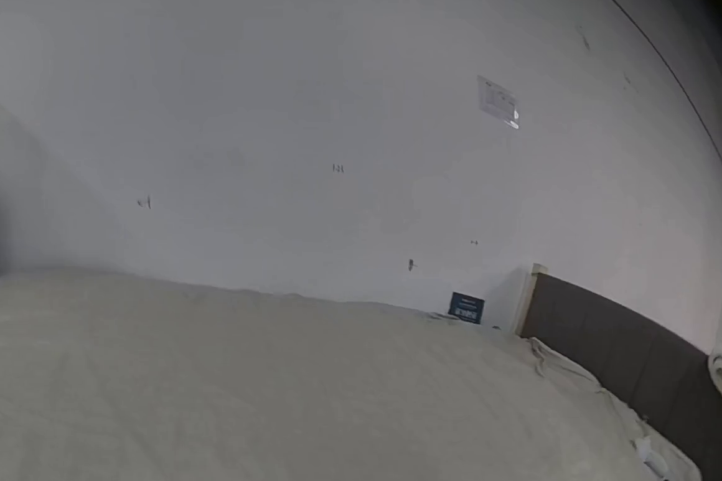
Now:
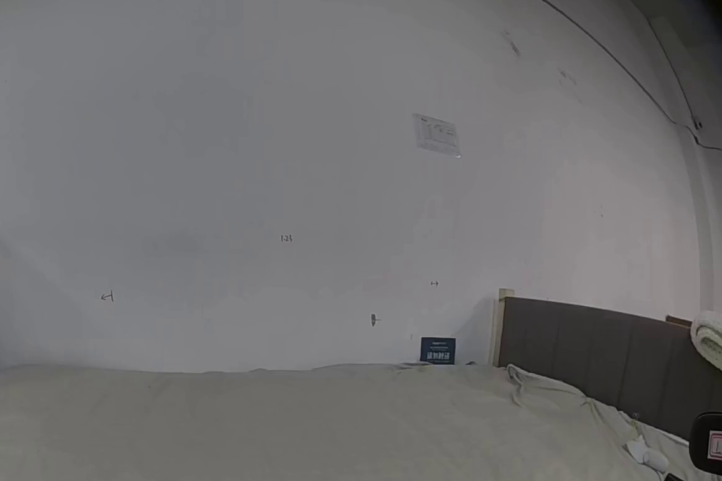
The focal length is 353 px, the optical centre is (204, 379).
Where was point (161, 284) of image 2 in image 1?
[203, 195]
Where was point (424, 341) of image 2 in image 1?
[455, 297]
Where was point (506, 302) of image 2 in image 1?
[539, 278]
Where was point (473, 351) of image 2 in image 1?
[499, 317]
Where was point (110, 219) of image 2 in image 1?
[155, 124]
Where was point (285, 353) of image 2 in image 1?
[320, 282]
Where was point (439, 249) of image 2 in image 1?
[484, 211]
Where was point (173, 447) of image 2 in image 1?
[227, 355]
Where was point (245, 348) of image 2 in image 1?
[281, 271]
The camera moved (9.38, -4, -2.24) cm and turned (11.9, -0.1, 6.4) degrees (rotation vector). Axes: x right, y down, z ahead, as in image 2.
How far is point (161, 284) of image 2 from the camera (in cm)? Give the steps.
Match in image 1: (203, 195)
Lens distortion: too large to triangulate
Depth: about 121.2 cm
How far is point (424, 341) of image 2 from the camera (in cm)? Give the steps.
Match in image 1: (455, 297)
Lens distortion: too large to triangulate
Depth: about 121.4 cm
